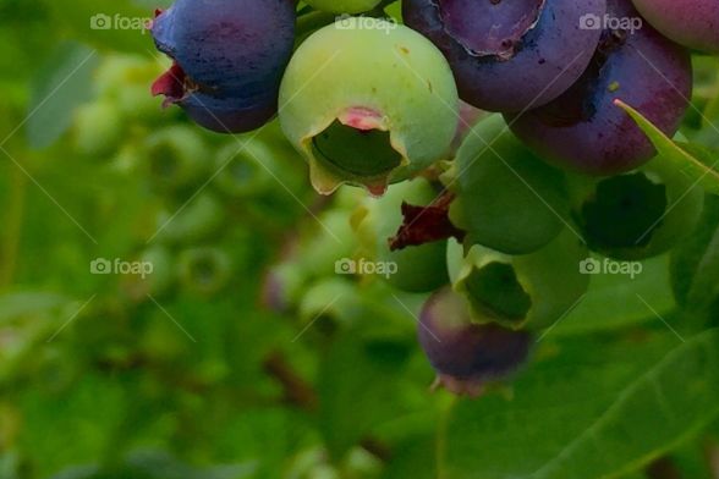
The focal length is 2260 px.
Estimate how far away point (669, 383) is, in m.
0.204
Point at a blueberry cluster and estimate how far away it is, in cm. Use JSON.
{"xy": [547, 3], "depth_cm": 14.5}
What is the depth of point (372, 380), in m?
0.276
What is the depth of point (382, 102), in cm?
14.3
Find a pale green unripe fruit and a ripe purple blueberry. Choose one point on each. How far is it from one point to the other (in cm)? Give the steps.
Pale green unripe fruit: at (368, 103), depth ≈ 14.2 cm
Ripe purple blueberry: at (509, 3), depth ≈ 14.6 cm
Difference across the image ≈ 1.1 cm
Depth difference = 14.6 - 14.2 = 0.4 cm
Distance = √(difference across the image² + depth difference²) = √(1.1² + 0.4²) = 1.2 cm
